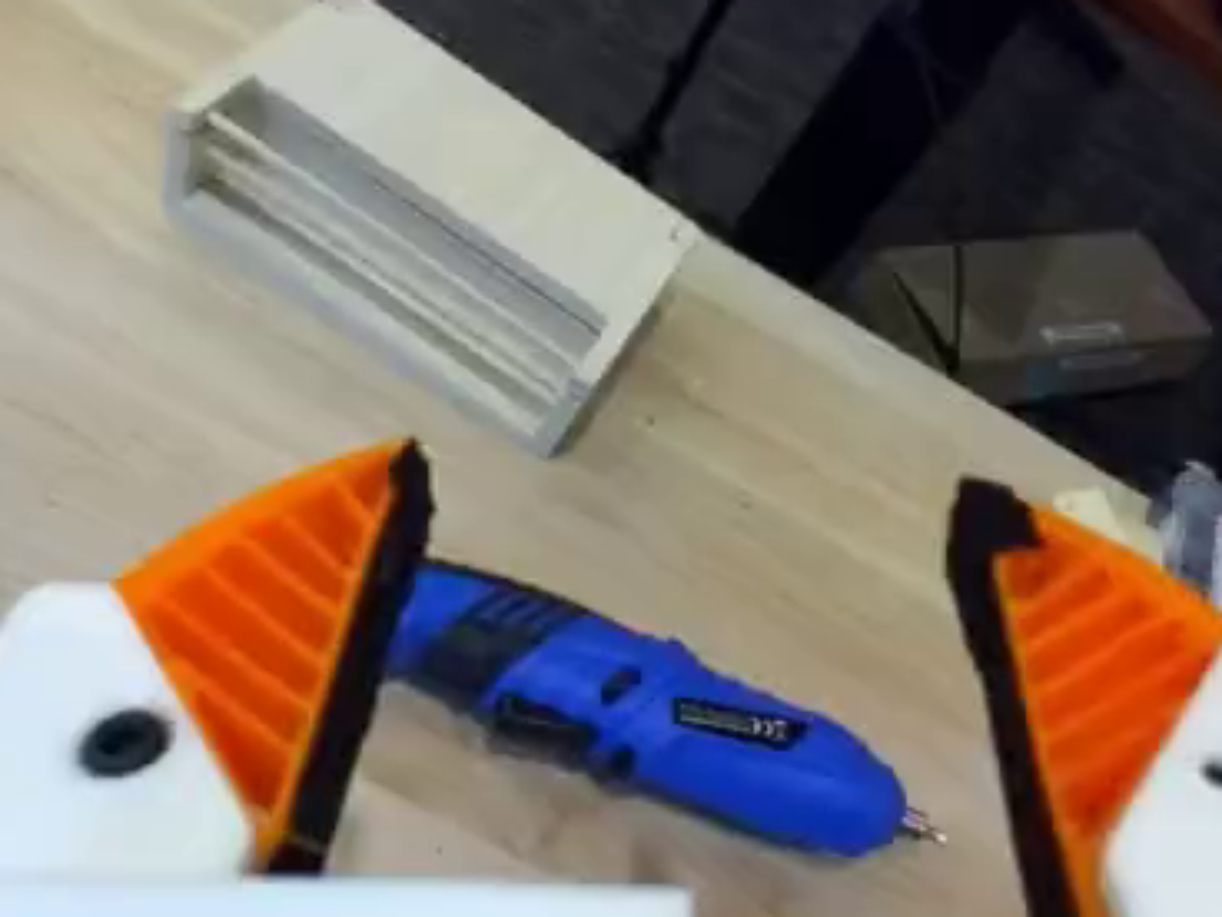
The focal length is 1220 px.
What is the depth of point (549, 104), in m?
1.938
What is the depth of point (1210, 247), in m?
2.529
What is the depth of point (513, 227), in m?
0.471
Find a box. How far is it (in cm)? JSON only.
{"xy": [1087, 323], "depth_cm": 201.9}
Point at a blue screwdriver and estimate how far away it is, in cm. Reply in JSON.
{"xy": [592, 692], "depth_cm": 39.9}
